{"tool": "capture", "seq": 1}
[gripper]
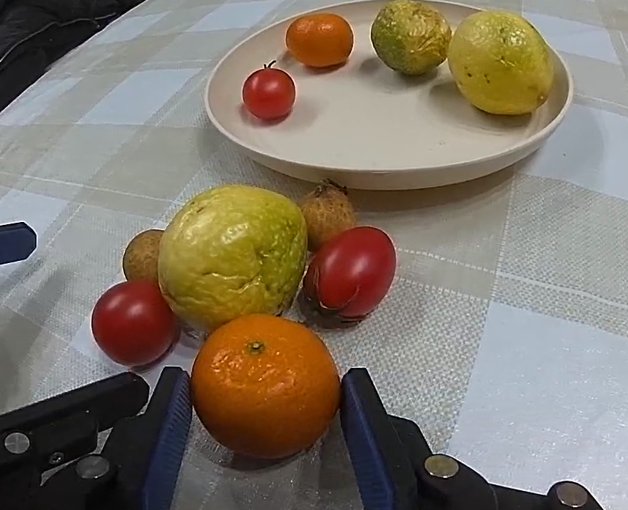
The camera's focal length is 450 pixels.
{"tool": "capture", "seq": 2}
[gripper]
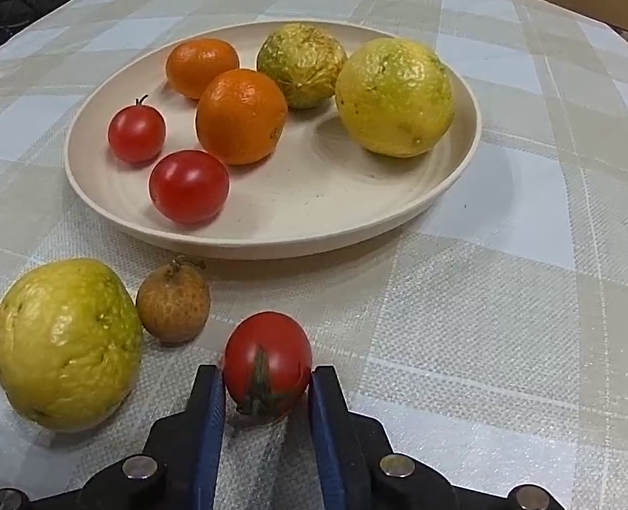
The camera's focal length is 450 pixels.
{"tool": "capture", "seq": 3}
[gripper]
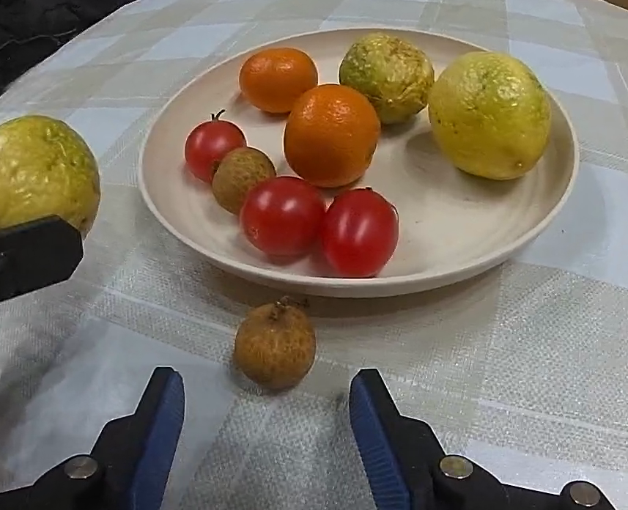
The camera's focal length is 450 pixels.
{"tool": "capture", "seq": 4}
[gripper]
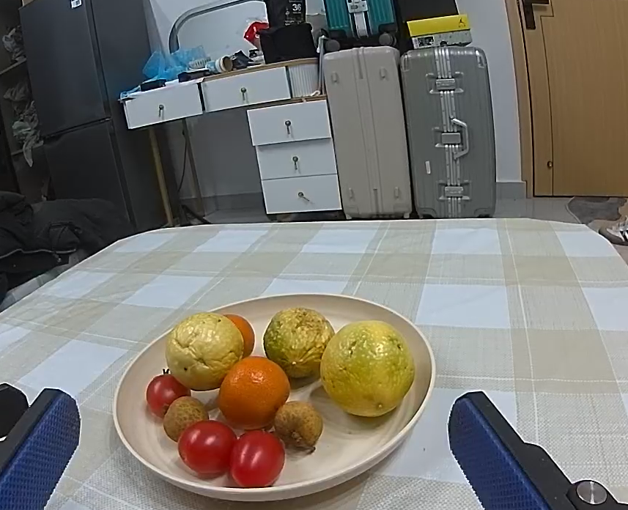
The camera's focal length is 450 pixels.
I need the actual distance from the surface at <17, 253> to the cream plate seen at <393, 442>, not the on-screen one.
867 millimetres
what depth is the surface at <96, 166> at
2092 millimetres
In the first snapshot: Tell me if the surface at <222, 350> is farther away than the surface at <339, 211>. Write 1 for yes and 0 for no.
0
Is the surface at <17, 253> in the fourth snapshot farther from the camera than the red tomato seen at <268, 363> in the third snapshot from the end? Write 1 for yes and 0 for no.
1
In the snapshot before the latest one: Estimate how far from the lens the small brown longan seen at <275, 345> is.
128 millimetres
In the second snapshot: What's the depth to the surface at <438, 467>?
120 millimetres
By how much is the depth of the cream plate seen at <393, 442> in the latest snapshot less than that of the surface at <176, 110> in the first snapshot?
80 millimetres
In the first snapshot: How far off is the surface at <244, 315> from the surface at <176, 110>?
202 millimetres
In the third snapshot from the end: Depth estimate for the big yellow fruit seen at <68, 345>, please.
104 millimetres
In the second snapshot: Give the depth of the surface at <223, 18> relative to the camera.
352 millimetres
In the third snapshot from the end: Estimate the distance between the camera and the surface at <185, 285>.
139 millimetres
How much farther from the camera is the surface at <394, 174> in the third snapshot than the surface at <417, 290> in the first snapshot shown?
37 millimetres
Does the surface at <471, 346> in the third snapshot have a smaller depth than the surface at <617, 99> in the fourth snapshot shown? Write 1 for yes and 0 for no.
1
